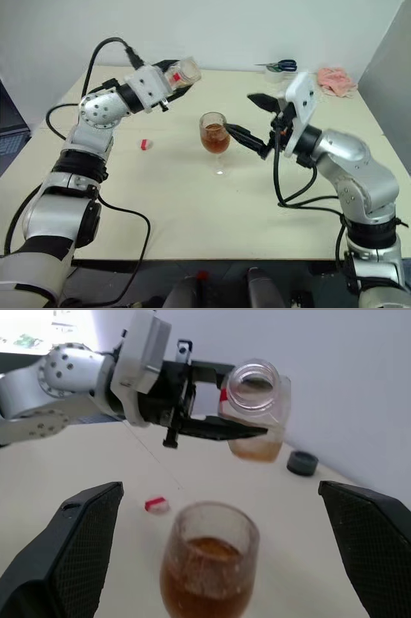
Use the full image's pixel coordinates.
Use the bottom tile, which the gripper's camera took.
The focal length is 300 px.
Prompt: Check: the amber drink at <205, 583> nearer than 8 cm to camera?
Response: no

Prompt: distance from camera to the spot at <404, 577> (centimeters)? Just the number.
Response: 6.5

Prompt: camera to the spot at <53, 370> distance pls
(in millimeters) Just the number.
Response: 253

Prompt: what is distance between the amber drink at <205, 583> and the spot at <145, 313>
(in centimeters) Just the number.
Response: 19.0

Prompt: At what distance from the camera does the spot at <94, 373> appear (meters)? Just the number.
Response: 0.251

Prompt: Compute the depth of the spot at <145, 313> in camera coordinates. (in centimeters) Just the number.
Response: 20.2

